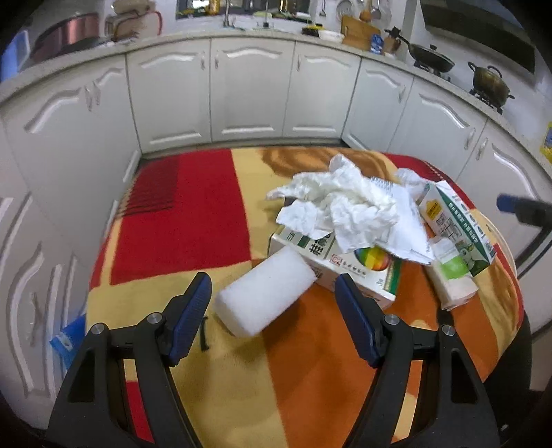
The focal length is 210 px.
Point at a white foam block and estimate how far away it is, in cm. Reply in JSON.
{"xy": [257, 297], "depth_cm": 10.7}
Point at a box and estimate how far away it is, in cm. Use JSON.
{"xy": [378, 280], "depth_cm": 13.5}
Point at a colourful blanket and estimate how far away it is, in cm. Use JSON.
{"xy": [292, 386], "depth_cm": 10.7}
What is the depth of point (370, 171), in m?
0.275
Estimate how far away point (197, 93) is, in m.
0.934
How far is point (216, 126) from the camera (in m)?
1.134
